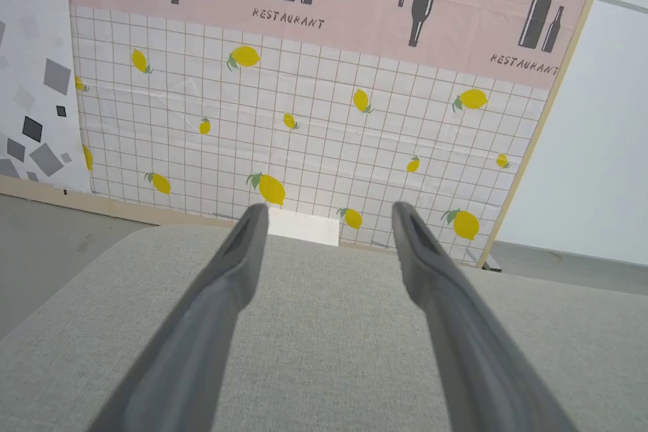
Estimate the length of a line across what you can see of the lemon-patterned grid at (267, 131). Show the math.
True size ≈ 126.3 cm
Edge pixels: (79, 97), (513, 176)
Apparent size = √((513 − 79)² + (176 − 97)²) = 441 px
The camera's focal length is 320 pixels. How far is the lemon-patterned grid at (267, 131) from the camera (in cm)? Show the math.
Depth = focal length × true size / apparent size = 320 × 126.3 / 441 = 91.6 cm
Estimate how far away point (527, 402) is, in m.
0.060
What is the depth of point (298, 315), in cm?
31.2
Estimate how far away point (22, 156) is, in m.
0.984
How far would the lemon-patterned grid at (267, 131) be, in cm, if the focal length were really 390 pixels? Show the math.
Depth = focal length × true size / apparent size = 390 × 126.3 / 441 = 111.7 cm
